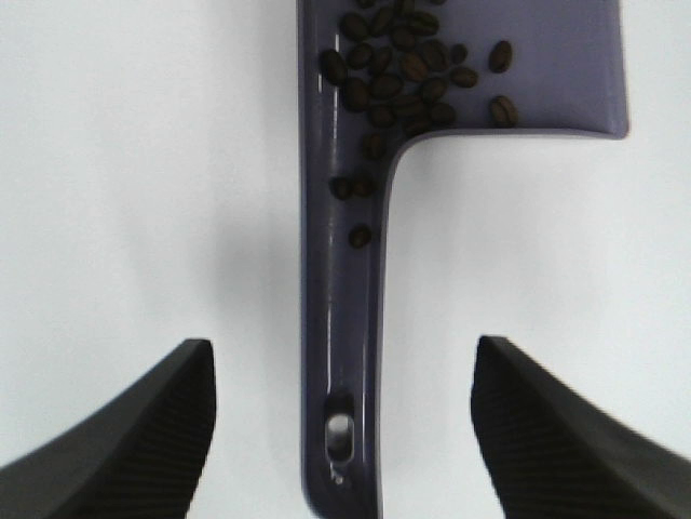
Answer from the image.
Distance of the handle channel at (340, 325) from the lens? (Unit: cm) 20.8
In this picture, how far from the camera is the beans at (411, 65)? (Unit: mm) 189
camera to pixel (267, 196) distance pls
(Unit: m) 0.200
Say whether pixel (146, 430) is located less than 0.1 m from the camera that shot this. Yes.
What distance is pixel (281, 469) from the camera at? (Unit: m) 0.218
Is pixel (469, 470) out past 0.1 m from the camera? Yes.
